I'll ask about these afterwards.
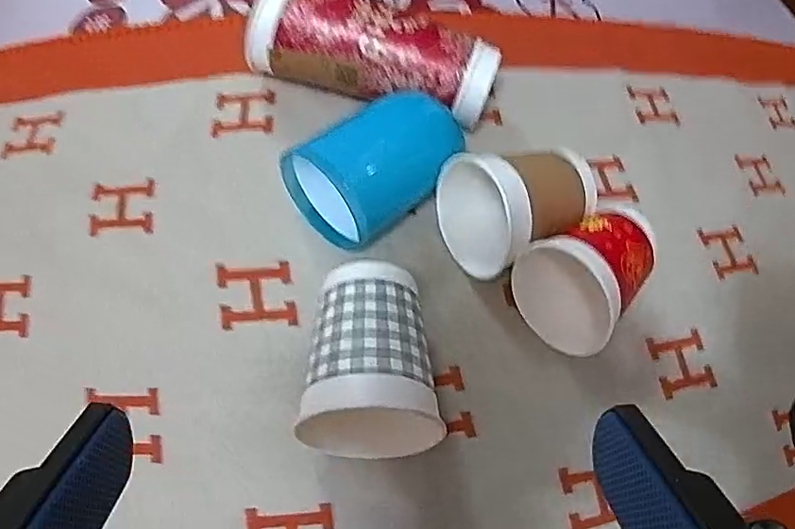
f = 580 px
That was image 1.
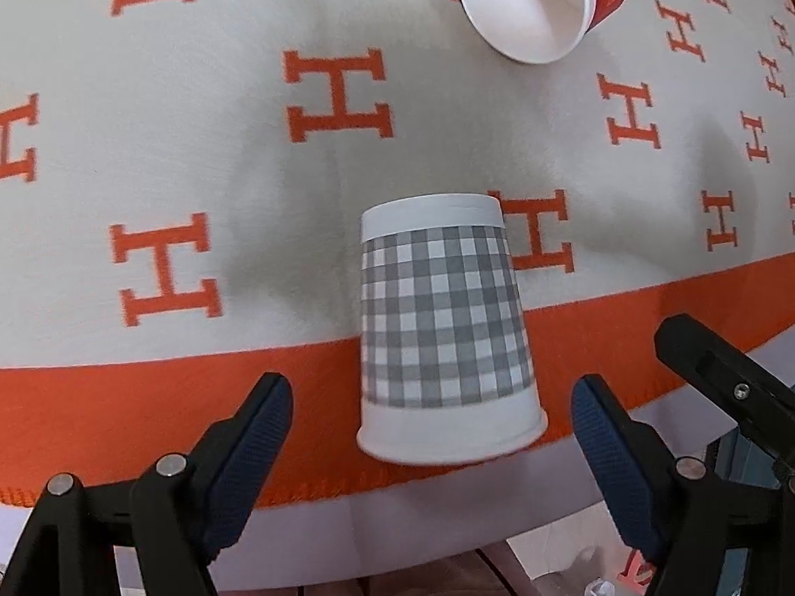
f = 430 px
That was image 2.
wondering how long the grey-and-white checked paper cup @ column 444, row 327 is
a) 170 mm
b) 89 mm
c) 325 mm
b

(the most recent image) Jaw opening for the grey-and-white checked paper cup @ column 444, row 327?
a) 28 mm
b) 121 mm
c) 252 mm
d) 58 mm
d

